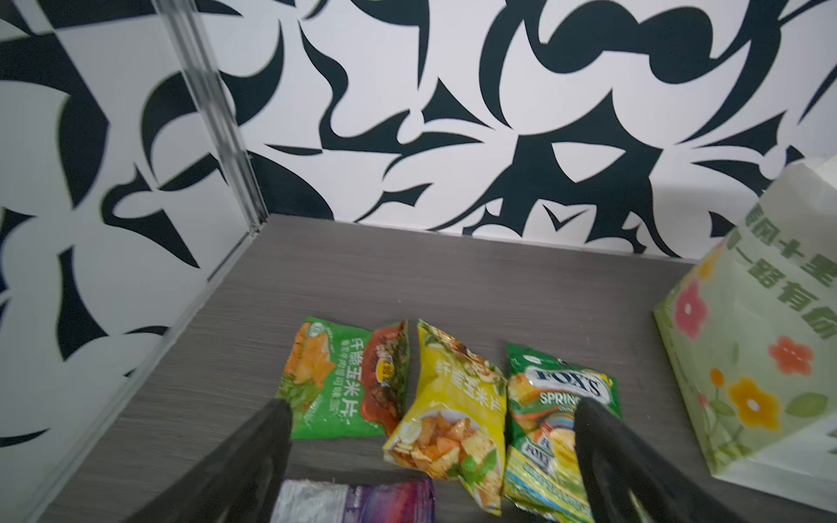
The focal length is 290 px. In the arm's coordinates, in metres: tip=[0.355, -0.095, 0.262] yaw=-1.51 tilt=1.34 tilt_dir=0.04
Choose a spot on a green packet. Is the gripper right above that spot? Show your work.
Green packet: pixel (550, 384)
Spot straight below the gripper: below the image
Gap right in the image ≈ 0.157 m
Gap up in the image ≈ 0.120 m
Image right, in the arm's axes = (cos(yaw), sin(yaw)) = (cos(-1.51), sin(-1.51)) = (0.061, -0.998)
Image up, in the arm's axes = (-sin(yaw), cos(yaw)) = (0.998, 0.061)
Move = gap right * image right + gap up * image up = 0.157 * (0.061, -0.998) + 0.120 * (0.998, 0.061) = (0.129, -0.149) m
Goal = tip + move = (0.355, -0.095) + (0.129, -0.149) = (0.484, -0.244) m
Length of the move = sqrt(0.129^2 + (-0.149)^2) = 0.197 m
Lined up (within 0.02 m)? 0.197 >= 0.02, so no
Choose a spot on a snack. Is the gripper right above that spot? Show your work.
Snack: pixel (344, 380)
Spot straight below the gripper: below the image
Gap right in the image ≈ -0.073 m
Gap up in the image ≈ 0.122 m
Image right, in the arm's axes = (cos(yaw), sin(yaw)) = (cos(-1.51), sin(-1.51)) = (0.061, -0.998)
Image up, in the arm's axes = (-sin(yaw), cos(yaw)) = (0.998, 0.061)
Move = gap right * image right + gap up * image up = -0.073 * (0.061, -0.998) + 0.122 * (0.998, 0.061) = (0.117, 0.080) m
Goal = tip + move = (0.355, -0.095) + (0.117, 0.080) = (0.472, -0.015) m
Length of the move = sqrt(0.117^2 + 0.080^2) = 0.142 m
Lined up (within 0.02 m)? 0.142 >= 0.02, so no
